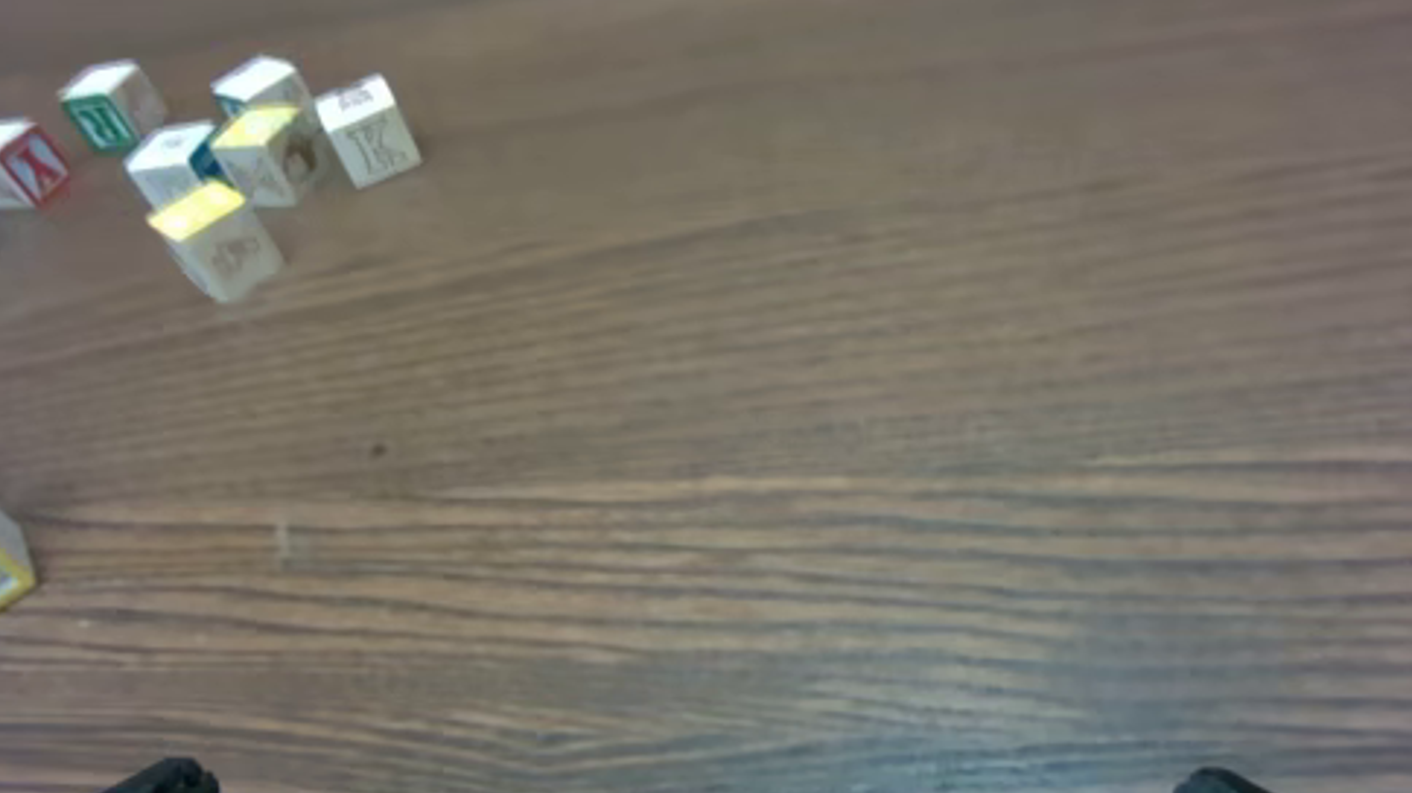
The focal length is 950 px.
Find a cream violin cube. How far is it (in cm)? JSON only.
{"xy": [112, 97], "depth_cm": 46.6}
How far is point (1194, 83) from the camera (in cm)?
32.9
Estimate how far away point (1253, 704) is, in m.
0.18
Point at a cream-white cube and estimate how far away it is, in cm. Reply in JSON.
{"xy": [363, 120], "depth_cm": 38.0}
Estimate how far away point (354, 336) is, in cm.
32.8
